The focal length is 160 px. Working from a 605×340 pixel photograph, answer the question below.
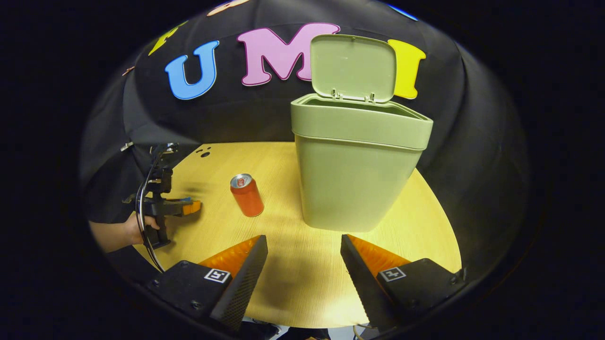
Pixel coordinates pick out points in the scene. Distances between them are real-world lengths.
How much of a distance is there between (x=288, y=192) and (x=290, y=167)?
0.449ft

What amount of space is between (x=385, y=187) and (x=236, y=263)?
8.53 inches

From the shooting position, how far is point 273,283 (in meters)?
0.22

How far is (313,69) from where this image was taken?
10.26 inches

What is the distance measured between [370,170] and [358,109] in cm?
9.4

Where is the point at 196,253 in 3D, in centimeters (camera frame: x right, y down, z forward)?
(-26.2, 22.2, 25.5)

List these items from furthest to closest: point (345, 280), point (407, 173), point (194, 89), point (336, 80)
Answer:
point (194, 89)
point (336, 80)
point (345, 280)
point (407, 173)

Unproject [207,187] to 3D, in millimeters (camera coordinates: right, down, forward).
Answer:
(-339, 54, 463)

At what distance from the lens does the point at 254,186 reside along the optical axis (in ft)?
1.08

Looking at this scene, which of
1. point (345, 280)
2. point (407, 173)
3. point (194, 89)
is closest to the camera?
point (407, 173)

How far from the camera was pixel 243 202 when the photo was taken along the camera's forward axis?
0.33 meters

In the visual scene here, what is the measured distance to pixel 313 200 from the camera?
26.2 centimetres

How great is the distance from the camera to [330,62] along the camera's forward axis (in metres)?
0.24

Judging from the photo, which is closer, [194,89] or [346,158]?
[346,158]

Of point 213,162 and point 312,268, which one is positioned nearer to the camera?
point 312,268

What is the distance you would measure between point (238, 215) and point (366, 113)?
38.5cm

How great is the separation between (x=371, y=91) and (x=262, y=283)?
0.51m

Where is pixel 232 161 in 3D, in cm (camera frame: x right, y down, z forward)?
(-29.6, -6.3, 59.6)

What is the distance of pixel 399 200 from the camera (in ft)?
1.22

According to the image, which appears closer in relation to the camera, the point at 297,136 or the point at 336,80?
the point at 297,136

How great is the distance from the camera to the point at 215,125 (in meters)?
0.62

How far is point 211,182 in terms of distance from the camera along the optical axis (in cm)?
49.0

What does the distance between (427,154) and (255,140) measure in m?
0.88
